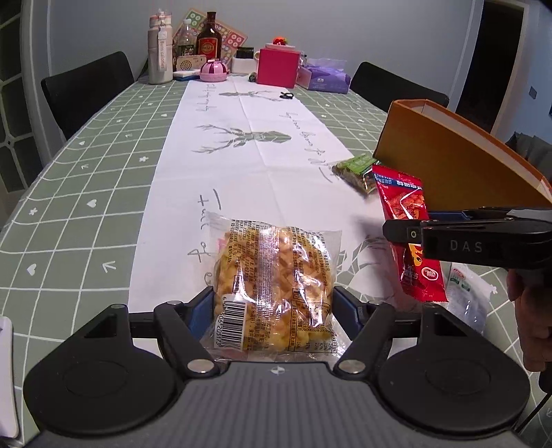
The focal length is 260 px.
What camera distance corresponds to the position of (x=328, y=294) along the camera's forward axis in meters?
0.14

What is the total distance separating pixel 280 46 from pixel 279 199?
0.63 meters

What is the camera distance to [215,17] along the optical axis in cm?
70.8

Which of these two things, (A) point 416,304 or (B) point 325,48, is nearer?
(A) point 416,304

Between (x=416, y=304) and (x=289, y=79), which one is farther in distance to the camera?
(x=289, y=79)

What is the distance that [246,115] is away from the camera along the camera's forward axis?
0.47 m

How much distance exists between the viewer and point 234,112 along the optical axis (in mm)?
477

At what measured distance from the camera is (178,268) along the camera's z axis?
19.8 centimetres

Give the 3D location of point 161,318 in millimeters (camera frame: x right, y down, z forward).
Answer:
(-43, 33, 84)

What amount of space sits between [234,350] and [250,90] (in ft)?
2.23

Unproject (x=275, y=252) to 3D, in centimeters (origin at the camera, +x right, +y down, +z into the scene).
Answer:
(-0.2, 1.3, 15.2)

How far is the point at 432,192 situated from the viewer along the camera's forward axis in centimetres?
29.5

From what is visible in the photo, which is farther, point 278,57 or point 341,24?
point 341,24

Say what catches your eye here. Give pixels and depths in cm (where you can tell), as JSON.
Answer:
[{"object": "packet", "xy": [405, 214]}, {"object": "table", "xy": [86, 207], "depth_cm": 23.3}]

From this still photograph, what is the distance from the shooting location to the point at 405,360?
0.187 ft

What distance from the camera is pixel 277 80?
2.265 feet

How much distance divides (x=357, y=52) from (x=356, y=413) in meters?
1.25

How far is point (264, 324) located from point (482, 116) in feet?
9.77
